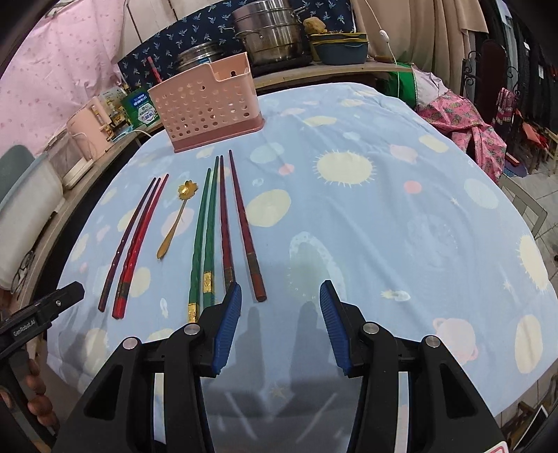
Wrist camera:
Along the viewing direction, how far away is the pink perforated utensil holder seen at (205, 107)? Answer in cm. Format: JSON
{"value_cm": 30.4}
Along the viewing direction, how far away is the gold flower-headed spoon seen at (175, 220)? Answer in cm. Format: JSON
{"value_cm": 22.9}
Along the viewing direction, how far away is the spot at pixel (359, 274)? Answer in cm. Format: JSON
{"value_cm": 14.1}
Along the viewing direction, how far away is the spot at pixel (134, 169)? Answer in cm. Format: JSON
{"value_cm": 38.9}
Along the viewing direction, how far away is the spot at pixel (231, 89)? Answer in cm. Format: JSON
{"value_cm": 28.4}
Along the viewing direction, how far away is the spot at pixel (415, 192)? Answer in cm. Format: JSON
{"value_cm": 17.4}
